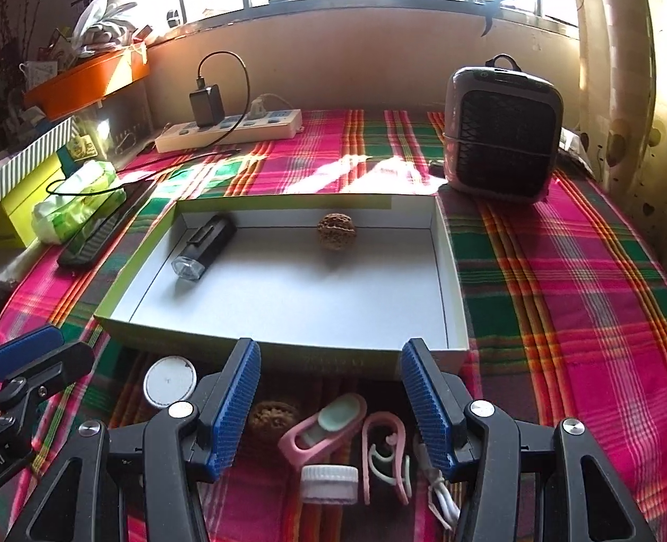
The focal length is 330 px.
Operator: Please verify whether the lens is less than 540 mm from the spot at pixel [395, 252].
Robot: yes
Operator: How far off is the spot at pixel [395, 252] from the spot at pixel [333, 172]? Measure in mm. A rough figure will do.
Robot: 155 mm
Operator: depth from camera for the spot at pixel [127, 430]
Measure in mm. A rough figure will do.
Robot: 68 mm
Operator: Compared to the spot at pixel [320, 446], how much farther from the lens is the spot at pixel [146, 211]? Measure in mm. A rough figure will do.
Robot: 206 mm
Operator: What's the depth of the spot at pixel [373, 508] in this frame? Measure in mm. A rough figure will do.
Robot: 132 mm
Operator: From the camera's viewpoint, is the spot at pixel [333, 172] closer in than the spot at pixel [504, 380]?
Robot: no
